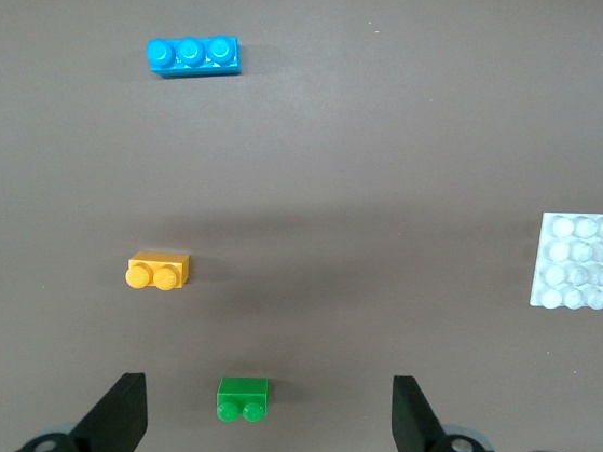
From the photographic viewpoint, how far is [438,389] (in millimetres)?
581

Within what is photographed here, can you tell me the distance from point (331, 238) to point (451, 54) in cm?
26.1

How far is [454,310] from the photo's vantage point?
0.558m

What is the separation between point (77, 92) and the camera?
0.479 meters

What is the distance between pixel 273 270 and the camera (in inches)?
21.03

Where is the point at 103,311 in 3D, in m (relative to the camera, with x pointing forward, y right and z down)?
(0.534, -0.256, 0.110)

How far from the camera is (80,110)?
48.3 cm

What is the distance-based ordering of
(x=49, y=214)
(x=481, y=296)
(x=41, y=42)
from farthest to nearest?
(x=481, y=296) > (x=49, y=214) > (x=41, y=42)

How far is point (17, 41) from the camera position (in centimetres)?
46.4

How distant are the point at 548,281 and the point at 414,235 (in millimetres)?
191

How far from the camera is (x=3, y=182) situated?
49.5 cm

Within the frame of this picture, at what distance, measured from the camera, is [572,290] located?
0.551 metres

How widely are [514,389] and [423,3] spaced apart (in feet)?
1.718

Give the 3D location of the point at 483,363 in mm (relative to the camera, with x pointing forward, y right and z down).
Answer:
(576, 252, 189)

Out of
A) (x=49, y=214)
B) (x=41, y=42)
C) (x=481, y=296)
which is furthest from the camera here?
(x=481, y=296)

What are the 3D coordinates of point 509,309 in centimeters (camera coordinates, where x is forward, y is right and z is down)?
(56.2, 28.0, 11.2)

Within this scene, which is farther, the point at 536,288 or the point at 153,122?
the point at 536,288

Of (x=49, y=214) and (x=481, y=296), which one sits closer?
(x=49, y=214)

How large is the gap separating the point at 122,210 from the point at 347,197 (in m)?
0.278

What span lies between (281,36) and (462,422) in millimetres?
570

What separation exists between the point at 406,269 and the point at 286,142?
8.75 inches

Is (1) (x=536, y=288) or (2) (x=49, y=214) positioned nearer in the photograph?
(2) (x=49, y=214)

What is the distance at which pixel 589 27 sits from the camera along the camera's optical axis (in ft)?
1.615
